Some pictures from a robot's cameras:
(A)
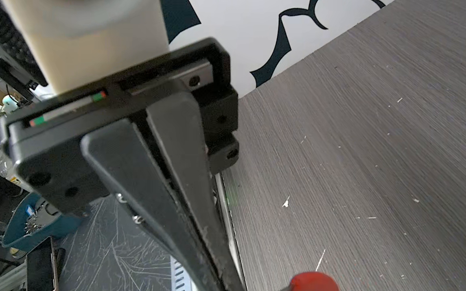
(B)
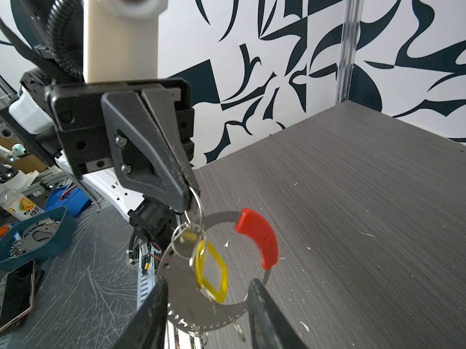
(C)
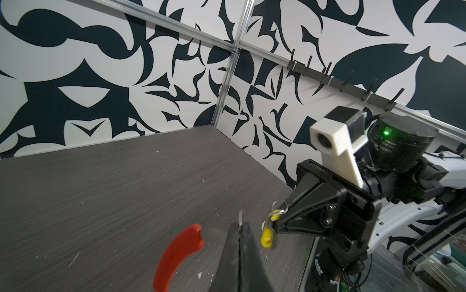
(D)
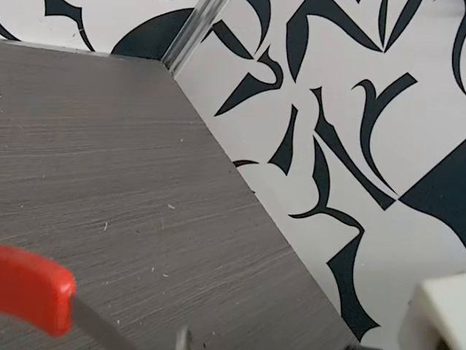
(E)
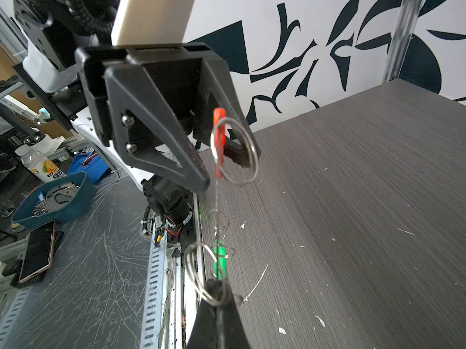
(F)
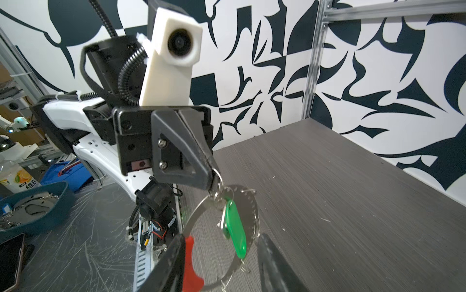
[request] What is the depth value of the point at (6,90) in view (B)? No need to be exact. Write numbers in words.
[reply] Forty-four centimetres
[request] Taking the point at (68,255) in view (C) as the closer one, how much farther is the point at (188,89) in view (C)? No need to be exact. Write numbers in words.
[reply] Forty-six centimetres
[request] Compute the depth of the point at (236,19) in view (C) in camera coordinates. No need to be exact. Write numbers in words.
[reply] Seventy-nine centimetres
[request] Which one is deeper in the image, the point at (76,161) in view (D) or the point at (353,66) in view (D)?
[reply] The point at (353,66) in view (D)
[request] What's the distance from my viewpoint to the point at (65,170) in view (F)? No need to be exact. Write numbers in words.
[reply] Seventy-four centimetres
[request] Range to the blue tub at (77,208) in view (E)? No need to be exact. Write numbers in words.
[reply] Fifty-eight centimetres
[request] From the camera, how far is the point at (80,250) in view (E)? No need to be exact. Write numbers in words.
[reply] Fifty centimetres
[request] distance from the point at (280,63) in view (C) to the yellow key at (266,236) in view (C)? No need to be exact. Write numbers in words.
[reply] Seventy-one centimetres
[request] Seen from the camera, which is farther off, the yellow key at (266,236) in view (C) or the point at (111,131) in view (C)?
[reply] The point at (111,131) in view (C)
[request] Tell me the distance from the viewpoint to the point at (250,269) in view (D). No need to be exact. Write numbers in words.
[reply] Seventy centimetres
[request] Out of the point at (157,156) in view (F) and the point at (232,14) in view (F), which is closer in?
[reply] The point at (157,156) in view (F)
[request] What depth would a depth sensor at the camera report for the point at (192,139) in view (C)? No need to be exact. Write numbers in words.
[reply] Seventy-nine centimetres
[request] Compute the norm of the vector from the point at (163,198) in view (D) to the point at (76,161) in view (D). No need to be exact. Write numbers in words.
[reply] Thirteen centimetres
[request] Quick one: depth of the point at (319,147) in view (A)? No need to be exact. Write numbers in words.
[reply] Forty-eight centimetres
